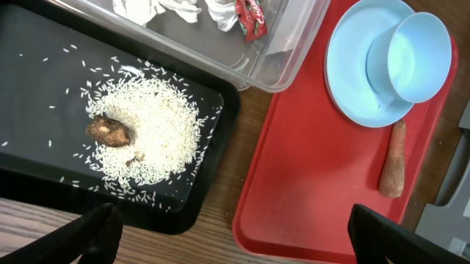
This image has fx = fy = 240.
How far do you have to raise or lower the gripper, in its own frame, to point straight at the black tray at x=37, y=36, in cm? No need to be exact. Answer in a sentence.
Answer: The up/down offset of the black tray at x=37, y=36 from the tool axis, in the gripper's own frame, is 5 cm up.
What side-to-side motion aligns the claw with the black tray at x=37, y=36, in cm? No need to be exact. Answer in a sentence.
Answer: The off-center distance of the black tray at x=37, y=36 from the gripper centerline is 20 cm to the left.
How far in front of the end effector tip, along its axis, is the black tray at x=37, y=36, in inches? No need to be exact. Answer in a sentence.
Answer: The axial distance from the jaws to the black tray at x=37, y=36 is 7 in.
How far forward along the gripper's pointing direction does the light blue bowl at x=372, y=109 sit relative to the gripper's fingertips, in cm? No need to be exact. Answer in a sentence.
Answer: The light blue bowl at x=372, y=109 lies ahead of the gripper tips, along the gripper axis, by 28 cm.
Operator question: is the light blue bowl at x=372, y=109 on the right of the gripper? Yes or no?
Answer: Yes.
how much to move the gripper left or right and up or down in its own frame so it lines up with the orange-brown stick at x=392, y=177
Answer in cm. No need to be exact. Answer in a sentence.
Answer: To line the gripper up with the orange-brown stick at x=392, y=177 in its own frame, it should move 25 cm to the right and 15 cm down.
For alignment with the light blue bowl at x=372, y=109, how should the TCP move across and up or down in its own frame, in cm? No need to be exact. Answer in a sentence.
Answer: The alignment correction needed for the light blue bowl at x=372, y=109 in the gripper's own frame is 21 cm to the right and 6 cm down.
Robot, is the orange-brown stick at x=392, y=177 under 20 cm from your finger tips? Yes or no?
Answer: No.
